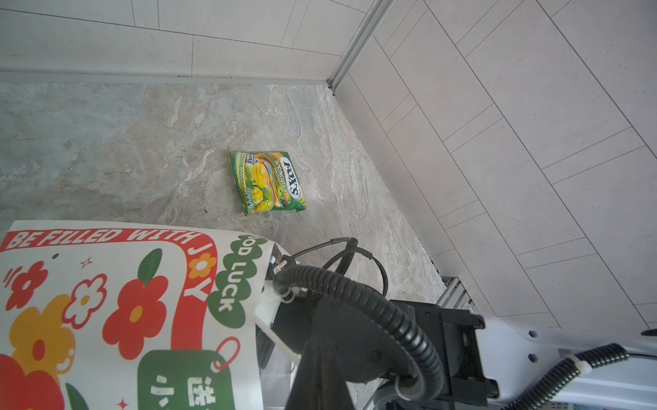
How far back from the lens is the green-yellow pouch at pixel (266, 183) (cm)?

45.3

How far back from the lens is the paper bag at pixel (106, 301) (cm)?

15.9

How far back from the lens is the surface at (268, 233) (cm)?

45.6

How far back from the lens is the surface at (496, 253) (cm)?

62.7

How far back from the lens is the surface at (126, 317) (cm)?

15.6

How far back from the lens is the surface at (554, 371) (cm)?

15.7

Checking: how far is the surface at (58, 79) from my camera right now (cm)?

37.2

